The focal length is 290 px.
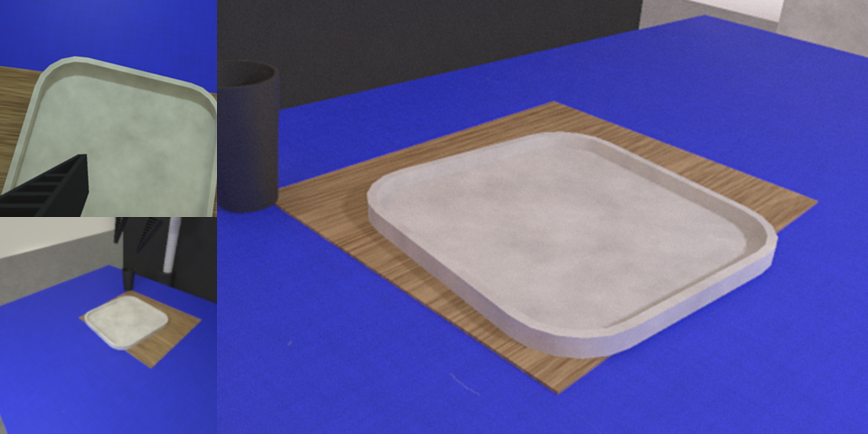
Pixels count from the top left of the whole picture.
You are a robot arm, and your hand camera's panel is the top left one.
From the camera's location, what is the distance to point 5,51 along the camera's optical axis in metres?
0.424

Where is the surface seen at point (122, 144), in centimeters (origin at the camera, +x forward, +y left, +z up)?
(39.6, -1.9, -4.8)

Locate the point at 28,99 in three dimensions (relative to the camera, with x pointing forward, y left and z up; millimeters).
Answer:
(408, 105, 12)

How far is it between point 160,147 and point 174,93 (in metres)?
0.081

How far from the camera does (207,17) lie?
0.449 meters

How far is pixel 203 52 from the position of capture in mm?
436

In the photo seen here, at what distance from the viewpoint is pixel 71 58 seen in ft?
1.331

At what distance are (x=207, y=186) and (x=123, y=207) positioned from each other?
0.116 meters

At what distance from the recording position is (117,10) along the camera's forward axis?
44.5 centimetres

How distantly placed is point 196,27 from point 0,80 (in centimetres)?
29.4

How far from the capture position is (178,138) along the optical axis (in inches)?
15.77

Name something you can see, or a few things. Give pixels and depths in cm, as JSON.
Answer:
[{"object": "tray", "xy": [125, 145], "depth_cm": 39.6}]

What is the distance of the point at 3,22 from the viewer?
1.420 feet

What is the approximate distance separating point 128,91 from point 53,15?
15.6 cm

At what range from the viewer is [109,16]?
0.442 meters
